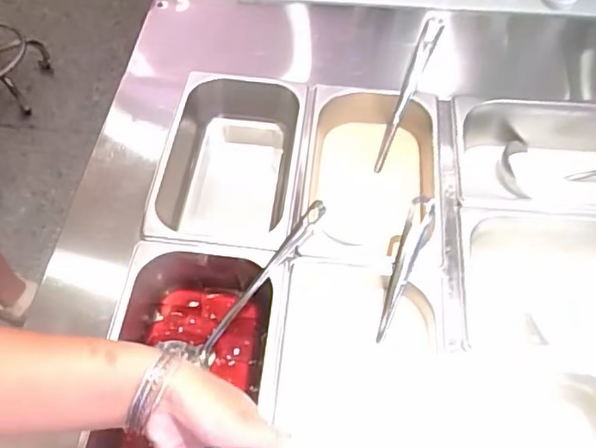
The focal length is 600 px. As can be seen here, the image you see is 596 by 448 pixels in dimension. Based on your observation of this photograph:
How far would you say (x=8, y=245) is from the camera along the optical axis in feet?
5.014

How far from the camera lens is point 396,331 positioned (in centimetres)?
57.7

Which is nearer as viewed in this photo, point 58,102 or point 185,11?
point 185,11

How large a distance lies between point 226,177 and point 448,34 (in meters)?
0.339

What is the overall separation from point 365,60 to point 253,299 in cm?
33.8

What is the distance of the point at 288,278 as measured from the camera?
1.974ft

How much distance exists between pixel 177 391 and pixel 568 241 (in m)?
0.417

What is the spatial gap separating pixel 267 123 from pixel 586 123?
38.7cm

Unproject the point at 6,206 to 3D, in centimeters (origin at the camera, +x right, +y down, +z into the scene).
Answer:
(-76.4, -4.6, 156.0)

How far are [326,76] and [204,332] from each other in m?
0.354

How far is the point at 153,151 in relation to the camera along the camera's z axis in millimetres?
814

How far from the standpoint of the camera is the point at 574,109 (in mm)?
662

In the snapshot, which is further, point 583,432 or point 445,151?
point 445,151

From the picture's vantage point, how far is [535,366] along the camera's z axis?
0.545 m

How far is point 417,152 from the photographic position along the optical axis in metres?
0.721

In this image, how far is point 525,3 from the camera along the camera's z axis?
739mm

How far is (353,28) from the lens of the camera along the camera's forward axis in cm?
78.4

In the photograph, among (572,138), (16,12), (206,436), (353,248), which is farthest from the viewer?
(16,12)

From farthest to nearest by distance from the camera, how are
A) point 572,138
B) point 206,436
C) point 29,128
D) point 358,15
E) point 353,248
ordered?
1. point 29,128
2. point 358,15
3. point 572,138
4. point 353,248
5. point 206,436

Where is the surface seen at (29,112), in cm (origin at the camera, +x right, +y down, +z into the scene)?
(-76.7, -31.9, 170.3)

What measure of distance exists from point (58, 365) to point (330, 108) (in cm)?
46.3

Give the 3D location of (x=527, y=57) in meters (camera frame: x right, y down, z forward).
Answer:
(0.295, -0.214, 0.764)

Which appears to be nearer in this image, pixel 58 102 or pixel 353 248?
pixel 353 248
